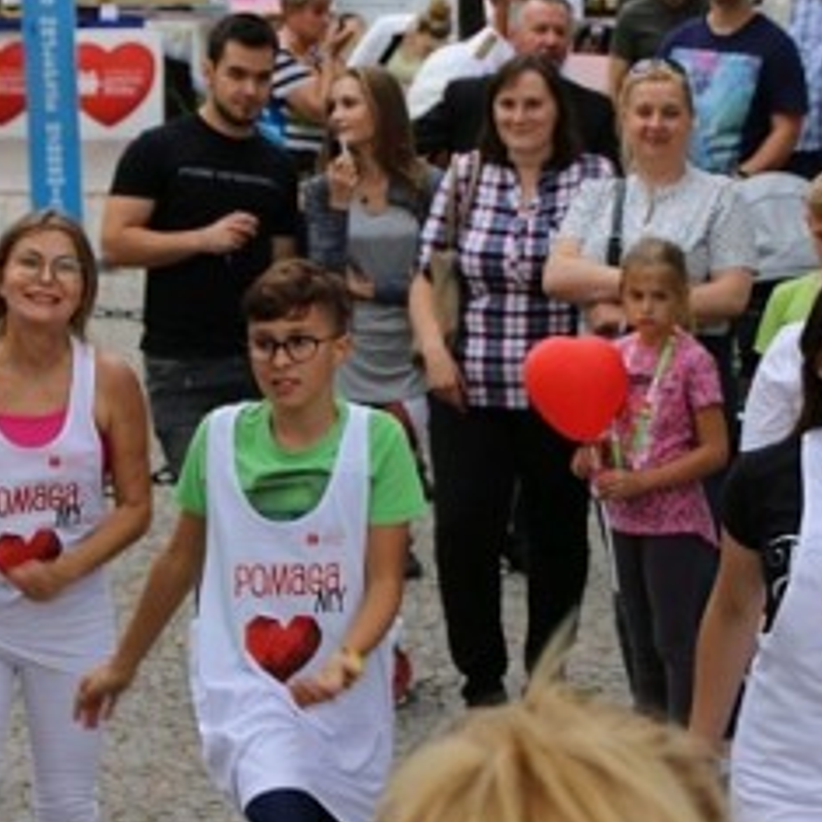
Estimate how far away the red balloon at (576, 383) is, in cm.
1390.6
